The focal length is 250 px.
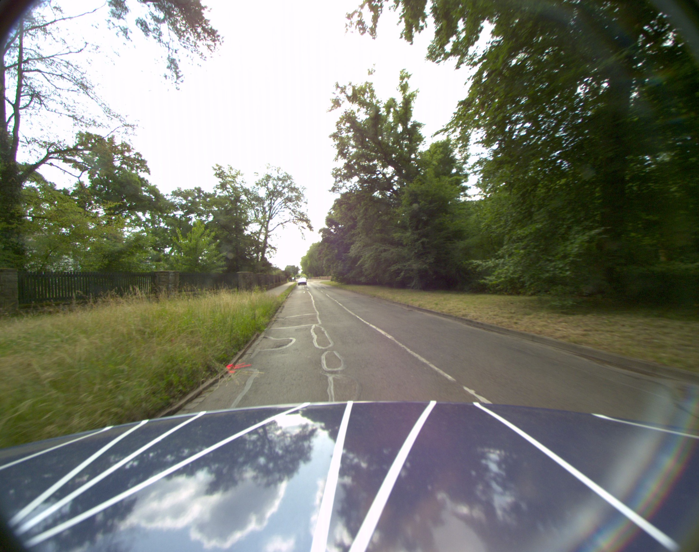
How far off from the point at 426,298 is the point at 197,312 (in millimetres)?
11709

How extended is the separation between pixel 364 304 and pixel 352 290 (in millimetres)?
12676

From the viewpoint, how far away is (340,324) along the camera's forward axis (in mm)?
8958

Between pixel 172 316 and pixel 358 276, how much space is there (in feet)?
92.8

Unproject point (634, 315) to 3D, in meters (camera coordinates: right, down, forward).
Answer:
(8.78, 1.13, 7.61)

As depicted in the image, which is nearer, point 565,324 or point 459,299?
point 565,324

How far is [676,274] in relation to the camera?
36.5ft

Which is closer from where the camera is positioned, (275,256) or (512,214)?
(512,214)

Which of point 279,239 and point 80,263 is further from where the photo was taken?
point 279,239

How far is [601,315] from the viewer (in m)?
7.86

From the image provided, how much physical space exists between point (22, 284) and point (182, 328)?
34.3 ft

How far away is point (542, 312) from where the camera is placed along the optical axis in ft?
27.8

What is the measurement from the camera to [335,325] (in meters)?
8.60

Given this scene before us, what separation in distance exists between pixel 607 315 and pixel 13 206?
996 inches

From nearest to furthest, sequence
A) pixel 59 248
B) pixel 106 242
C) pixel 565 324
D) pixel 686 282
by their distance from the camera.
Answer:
pixel 565 324 < pixel 686 282 < pixel 59 248 < pixel 106 242

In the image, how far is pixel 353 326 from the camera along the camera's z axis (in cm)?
836

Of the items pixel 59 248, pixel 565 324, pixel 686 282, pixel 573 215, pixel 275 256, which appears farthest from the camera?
pixel 275 256

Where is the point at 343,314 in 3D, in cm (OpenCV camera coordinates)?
(-34, 160, 1102)

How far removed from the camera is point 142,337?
15.1 ft

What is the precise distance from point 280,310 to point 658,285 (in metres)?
17.0

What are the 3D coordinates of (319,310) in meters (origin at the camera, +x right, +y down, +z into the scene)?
(-1.55, 1.60, 12.34)

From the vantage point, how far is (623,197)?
353 inches

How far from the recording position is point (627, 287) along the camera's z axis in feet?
31.2
